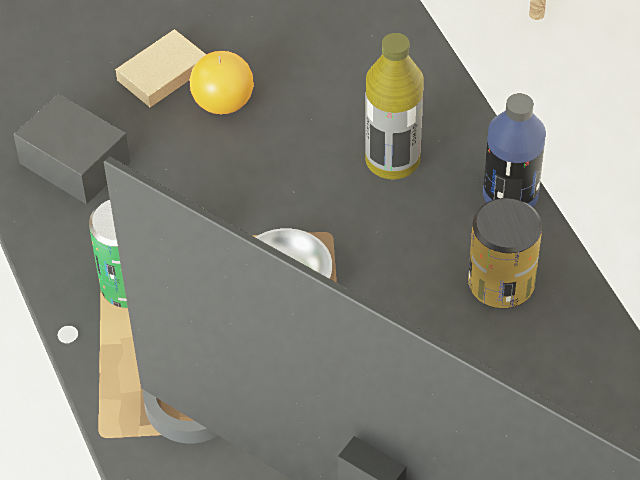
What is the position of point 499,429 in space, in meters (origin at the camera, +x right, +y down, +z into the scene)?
(0.143, 0.151, 1.519)

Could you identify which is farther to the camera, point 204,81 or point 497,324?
point 204,81

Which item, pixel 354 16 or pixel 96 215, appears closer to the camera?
pixel 96 215

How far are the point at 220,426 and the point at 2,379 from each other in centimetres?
118.3

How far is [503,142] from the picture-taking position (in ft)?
6.865

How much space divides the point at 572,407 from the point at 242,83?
55.1cm

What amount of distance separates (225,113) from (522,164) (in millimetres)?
373

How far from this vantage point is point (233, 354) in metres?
1.713

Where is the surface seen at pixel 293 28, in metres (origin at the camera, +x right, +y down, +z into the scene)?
(-0.033, -0.262, 2.360)

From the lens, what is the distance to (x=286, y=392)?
1702 mm

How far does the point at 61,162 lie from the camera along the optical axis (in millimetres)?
2165

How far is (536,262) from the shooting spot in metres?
2.062

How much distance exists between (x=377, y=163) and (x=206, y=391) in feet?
1.610

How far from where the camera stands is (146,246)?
167.0cm

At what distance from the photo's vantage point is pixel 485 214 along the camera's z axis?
2.040m

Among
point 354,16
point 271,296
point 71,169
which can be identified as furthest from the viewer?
point 354,16

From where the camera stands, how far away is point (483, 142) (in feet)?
7.363
